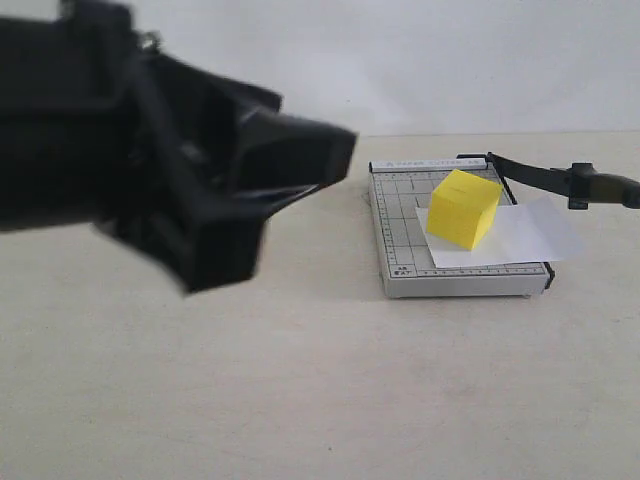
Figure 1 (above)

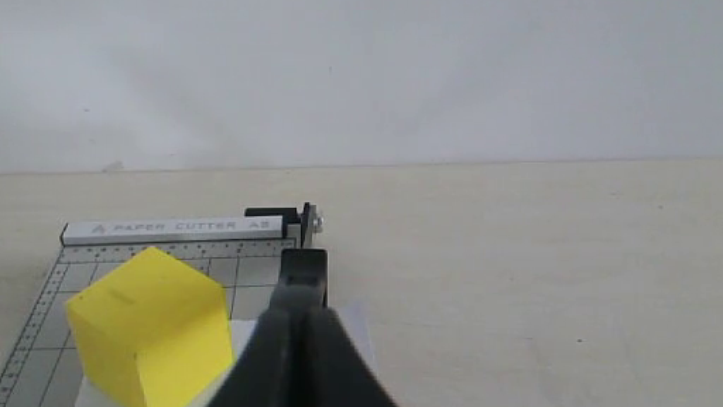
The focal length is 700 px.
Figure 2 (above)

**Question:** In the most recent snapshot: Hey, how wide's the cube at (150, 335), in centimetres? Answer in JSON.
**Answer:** {"estimate_cm": 9.0}

